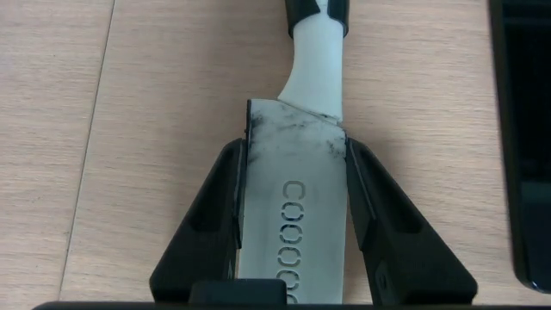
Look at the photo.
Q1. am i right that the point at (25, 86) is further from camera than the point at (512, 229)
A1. Yes.

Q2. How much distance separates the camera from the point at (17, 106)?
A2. About 16.6 cm.

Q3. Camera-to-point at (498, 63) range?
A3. About 15.9 cm.

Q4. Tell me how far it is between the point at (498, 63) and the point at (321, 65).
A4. About 10.9 cm.

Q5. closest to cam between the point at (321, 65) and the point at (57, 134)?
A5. The point at (321, 65).

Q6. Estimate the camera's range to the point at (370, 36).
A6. About 17.0 cm.

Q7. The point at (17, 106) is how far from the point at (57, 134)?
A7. About 3.3 cm.

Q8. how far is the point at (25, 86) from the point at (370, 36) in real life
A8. About 21.3 cm.

